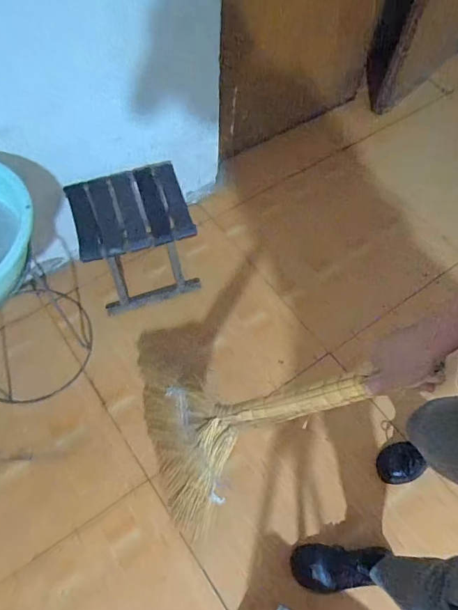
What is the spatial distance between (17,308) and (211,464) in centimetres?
82.0

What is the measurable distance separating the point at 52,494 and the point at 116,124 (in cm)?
98.0

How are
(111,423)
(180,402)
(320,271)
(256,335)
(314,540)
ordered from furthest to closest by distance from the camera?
(320,271), (256,335), (111,423), (314,540), (180,402)

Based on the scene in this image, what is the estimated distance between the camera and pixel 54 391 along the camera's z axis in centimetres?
119.7

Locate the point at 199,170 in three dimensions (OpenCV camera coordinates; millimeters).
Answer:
(-95, -439, 1442)

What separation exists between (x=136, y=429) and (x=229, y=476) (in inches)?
10.58

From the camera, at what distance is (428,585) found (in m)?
0.648

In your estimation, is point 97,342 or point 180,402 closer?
point 180,402

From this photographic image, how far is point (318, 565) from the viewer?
94.3cm

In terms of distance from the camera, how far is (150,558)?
1.005 meters

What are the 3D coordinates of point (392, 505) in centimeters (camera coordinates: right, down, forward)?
(42.2, 51.8, 108.8)

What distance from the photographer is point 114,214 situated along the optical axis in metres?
1.135

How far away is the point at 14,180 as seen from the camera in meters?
0.824

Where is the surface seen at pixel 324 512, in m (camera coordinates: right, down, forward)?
(0.242, 0.527, 1.067)

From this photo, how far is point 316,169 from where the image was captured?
1789 mm

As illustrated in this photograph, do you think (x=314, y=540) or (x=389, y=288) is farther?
(x=389, y=288)

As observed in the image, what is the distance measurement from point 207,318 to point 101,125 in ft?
2.016

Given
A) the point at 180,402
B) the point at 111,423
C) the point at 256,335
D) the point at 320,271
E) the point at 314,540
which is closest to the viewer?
the point at 180,402

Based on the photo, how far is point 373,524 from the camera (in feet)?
3.494

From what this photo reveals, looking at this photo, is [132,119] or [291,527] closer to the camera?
[291,527]

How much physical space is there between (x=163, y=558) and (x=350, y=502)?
0.489 m

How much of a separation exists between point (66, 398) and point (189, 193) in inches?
31.13

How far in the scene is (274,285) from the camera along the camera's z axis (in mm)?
1393
